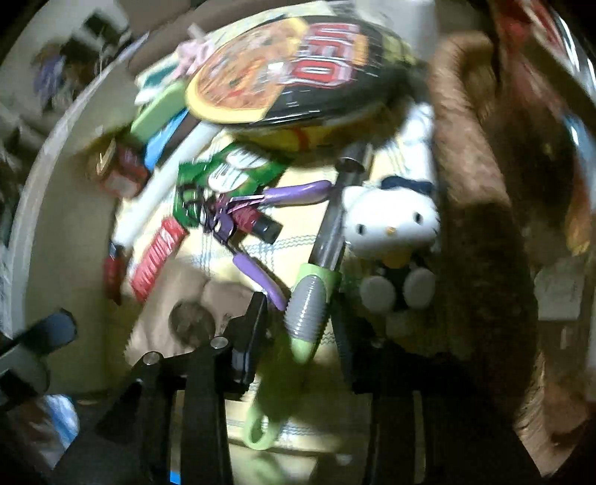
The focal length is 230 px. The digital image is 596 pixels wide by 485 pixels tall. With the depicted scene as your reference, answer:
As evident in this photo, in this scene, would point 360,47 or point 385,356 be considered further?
point 360,47

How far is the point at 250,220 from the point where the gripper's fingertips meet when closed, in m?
0.061

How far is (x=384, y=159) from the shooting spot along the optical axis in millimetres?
141

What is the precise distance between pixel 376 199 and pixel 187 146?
0.177 m

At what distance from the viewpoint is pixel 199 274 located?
150 mm

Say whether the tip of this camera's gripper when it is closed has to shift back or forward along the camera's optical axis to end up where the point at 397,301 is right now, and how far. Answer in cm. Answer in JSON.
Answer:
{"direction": "back", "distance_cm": 2.9}

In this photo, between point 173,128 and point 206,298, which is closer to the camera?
point 206,298

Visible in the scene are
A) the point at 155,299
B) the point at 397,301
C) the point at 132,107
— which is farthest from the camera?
the point at 132,107

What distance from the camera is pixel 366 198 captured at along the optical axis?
10.4cm

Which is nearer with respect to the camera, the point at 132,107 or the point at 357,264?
the point at 357,264

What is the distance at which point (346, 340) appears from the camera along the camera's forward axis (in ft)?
0.260

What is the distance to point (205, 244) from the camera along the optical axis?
0.163 metres

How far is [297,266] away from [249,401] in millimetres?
96

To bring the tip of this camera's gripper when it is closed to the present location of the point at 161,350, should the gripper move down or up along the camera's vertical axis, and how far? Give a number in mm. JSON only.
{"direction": "down", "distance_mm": 43}

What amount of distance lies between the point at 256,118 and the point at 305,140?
0.138 ft

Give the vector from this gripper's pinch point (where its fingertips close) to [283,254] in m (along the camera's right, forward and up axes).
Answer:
(-0.009, 0.015, 0.028)

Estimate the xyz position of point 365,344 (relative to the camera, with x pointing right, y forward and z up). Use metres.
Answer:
(0.025, 0.076, -0.038)

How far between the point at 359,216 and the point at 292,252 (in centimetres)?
5.4

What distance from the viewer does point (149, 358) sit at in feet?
0.206

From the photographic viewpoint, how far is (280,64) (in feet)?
0.418

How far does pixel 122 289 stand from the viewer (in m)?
0.174

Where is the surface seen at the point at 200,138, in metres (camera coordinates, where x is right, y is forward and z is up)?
(-0.090, 0.188, 0.096)

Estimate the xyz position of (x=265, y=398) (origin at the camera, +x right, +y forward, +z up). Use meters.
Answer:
(-0.018, 0.107, -0.089)

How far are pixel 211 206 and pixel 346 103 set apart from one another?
0.117 meters

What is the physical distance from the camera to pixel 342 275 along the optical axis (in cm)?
12.0

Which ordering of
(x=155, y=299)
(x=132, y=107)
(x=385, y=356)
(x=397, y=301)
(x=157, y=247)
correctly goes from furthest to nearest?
(x=132, y=107)
(x=157, y=247)
(x=155, y=299)
(x=397, y=301)
(x=385, y=356)

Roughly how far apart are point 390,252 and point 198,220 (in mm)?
136
